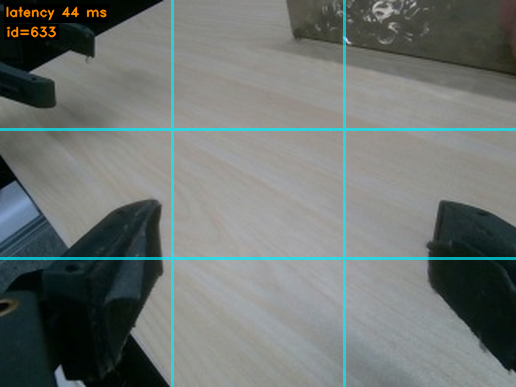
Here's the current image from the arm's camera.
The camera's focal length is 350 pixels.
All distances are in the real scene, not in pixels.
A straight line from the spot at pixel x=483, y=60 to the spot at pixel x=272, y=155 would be 16 cm long.
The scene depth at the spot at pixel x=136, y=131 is 30 cm.
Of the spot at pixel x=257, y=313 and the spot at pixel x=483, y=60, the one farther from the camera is the spot at pixel x=483, y=60.
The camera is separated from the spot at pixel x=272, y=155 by 24 cm.
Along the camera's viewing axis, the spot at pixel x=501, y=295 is 7 cm out.
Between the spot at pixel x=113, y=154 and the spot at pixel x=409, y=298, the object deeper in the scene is the spot at pixel x=113, y=154.
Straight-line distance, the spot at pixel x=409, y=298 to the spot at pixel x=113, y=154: 24 cm.
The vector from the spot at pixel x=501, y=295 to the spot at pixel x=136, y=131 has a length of 29 cm.
